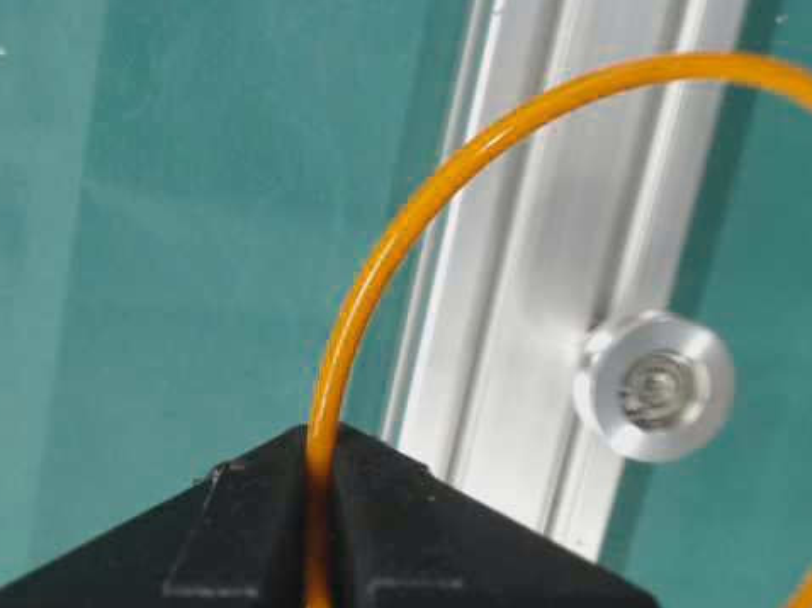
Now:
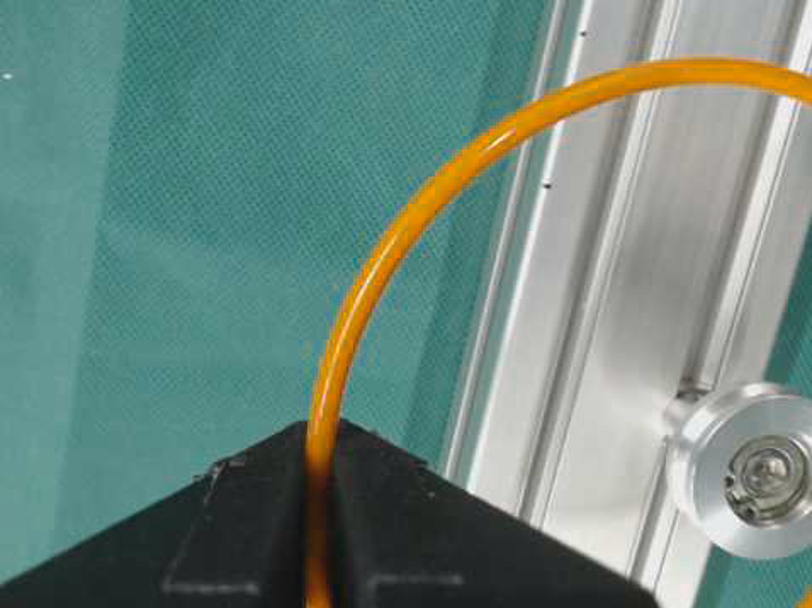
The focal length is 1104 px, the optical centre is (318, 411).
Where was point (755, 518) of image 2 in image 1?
[647, 426]
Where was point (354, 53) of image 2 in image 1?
[305, 31]
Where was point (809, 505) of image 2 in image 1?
[695, 413]
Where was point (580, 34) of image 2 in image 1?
[498, 11]
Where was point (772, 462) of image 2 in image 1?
[661, 377]
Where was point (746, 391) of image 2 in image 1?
[640, 317]
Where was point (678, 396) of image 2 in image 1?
[591, 328]
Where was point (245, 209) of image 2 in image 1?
[211, 169]
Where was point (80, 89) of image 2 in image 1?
[64, 62]
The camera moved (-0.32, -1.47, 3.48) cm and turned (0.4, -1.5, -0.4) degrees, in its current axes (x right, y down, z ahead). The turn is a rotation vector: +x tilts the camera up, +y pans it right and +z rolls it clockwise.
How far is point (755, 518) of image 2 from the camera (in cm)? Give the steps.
Match in image 1: (647, 426)
Lens distortion: small
Corrected for the turn = (647, 426) rotated by (-0.4, 1.5, 0.4) degrees = (679, 436)
Disparity in y = 436 - 518 = -82 px
Pixels from centre = 436 - 411 = 25 px
Depth = (focal length * move down - pixels from centre * move ahead) / disparity = (1104 * (-1.47) - 25 * 3.48) / (-82) = (-1622.88 - 87) / (-82) = -1709.88 / (-82) = 20.9 cm
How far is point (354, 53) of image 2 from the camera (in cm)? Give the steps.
Match in image 1: (305, 31)
Lens distortion: small
Corrected for the turn = (305, 31) rotated by (-0.4, 1.5, 0.4) degrees = (337, 40)
Disparity in x = 337 - 354 = -17 px
Pixels from centre = 337 - 318 = 19 px
Depth = (focal length * move right - pixels from centre * move ahead) / disparity = (1104 * (-0.32) - 19 * 3.48) / (-17) = (-353.28 - 66.12) / (-17) = -419.4 / (-17) = 24.7 cm
